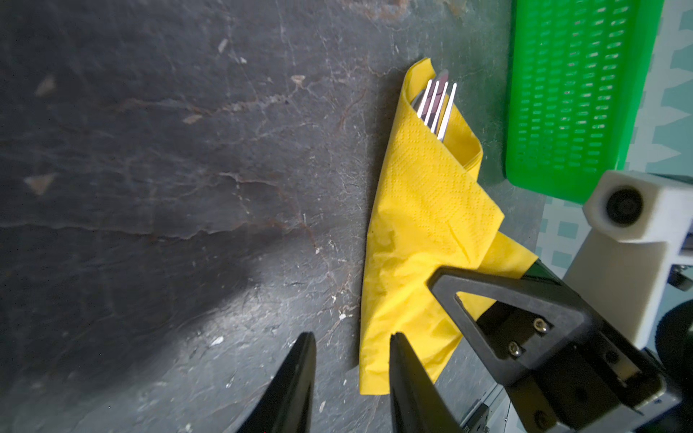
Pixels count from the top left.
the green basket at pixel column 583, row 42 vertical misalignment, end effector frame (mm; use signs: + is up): 114
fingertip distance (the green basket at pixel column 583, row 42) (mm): 291
